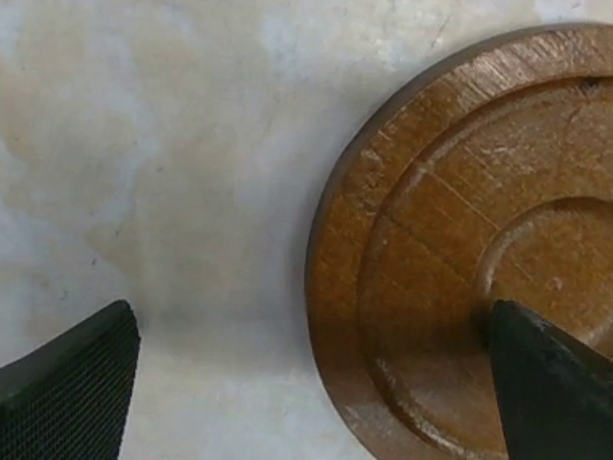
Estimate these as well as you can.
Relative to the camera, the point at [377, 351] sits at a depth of 15 centimeters.
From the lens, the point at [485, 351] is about 15 centimeters away.
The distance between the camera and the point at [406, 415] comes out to 15 centimeters.
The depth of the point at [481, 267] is 15 centimeters.
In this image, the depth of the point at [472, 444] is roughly 16 centimeters.
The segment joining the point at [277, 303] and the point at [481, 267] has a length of 4 centimeters.
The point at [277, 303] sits 15 centimeters from the camera.
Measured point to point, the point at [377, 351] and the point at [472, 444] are 3 centimeters apart.
